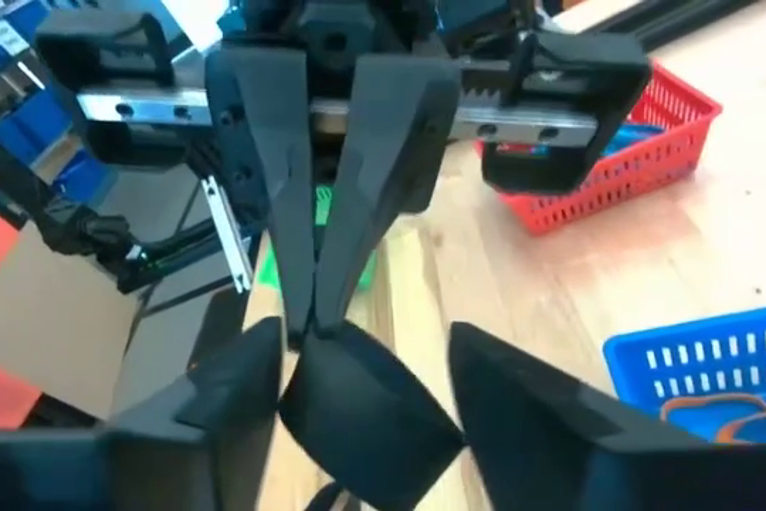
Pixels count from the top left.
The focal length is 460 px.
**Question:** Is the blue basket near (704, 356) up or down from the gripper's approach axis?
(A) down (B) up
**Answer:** (A)

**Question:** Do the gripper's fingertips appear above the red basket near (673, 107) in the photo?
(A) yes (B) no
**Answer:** (B)

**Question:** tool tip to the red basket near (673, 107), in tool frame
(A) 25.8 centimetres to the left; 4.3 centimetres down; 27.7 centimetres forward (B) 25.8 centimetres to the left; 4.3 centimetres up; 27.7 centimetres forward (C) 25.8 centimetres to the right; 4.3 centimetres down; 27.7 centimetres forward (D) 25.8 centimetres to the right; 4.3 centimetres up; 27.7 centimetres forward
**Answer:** (D)

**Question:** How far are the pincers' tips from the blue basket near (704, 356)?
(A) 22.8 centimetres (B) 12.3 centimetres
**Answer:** (A)

